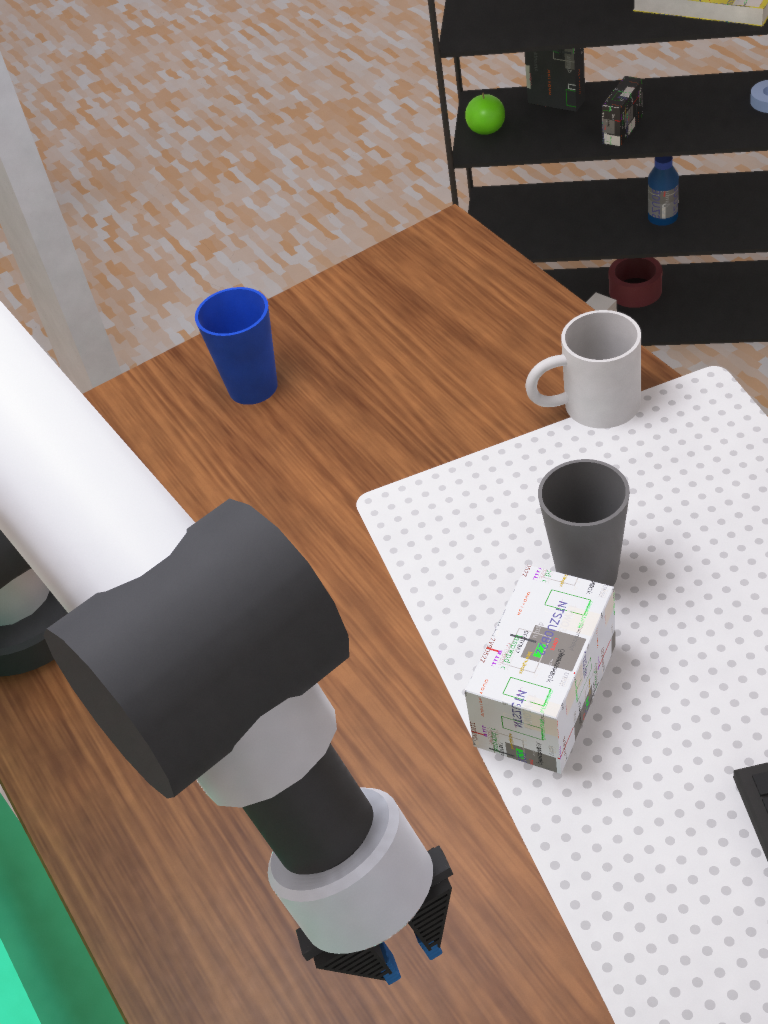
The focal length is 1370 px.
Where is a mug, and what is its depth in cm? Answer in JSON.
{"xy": [591, 380], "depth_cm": 116.7}
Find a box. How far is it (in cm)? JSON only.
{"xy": [542, 668], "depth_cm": 95.7}
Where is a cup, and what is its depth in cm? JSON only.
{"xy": [585, 503], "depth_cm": 107.7}
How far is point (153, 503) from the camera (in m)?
0.653
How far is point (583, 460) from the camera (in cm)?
105.0
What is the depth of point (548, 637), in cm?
97.4
